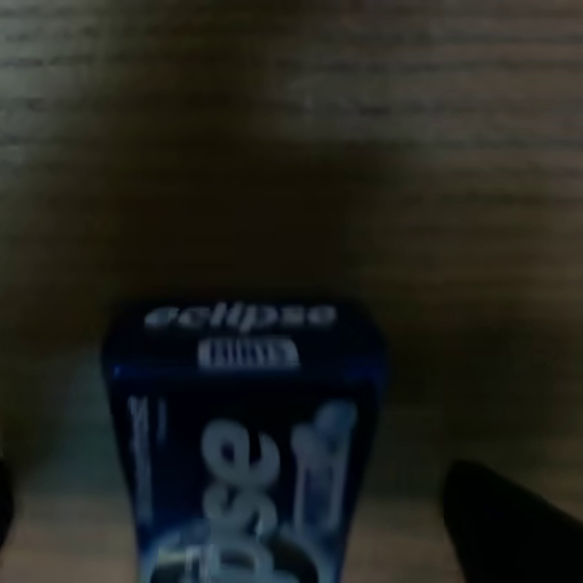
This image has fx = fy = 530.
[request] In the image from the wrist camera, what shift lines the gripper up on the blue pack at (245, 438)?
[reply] 2 mm right / 26 mm up
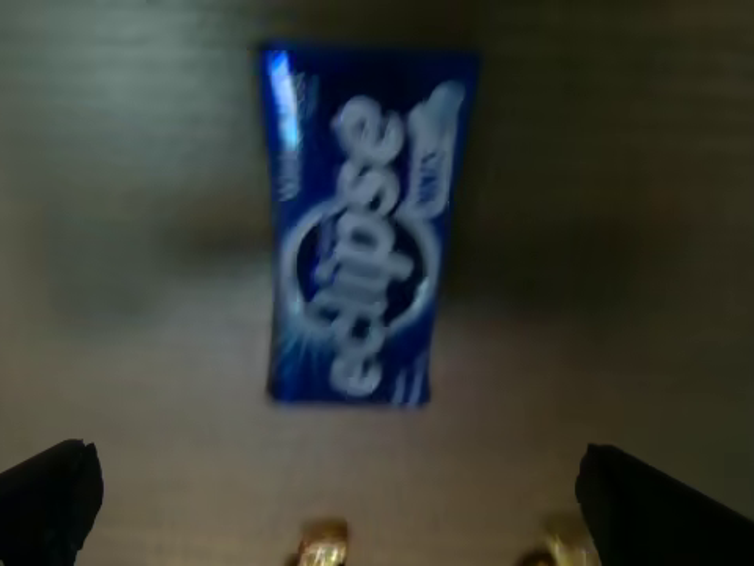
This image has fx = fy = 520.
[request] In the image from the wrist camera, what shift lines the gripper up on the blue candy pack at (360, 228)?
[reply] 2 mm right / 38 mm up
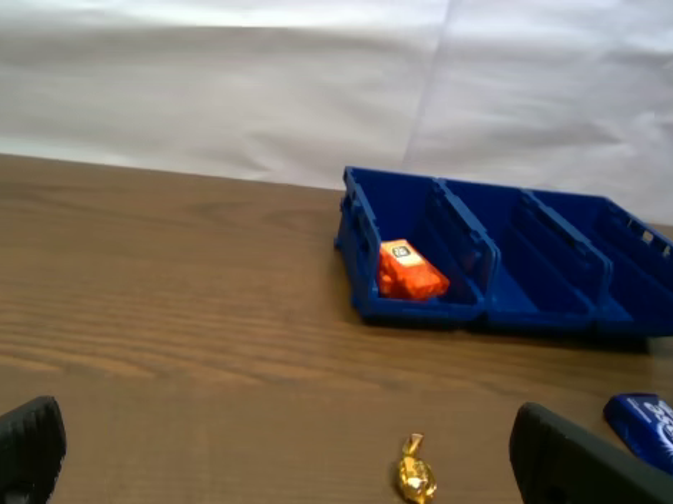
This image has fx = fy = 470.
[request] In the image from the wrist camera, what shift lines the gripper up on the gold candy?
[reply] 72 mm right / 156 mm down
